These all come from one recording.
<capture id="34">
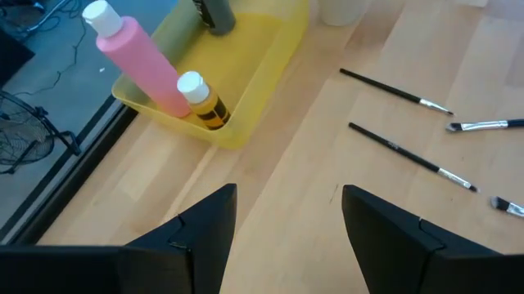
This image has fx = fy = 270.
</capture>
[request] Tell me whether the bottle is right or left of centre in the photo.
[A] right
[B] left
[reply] [B]
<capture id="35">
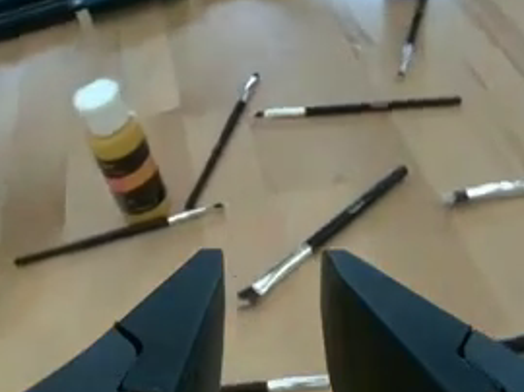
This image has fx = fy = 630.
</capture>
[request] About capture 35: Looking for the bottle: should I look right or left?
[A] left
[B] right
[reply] [A]
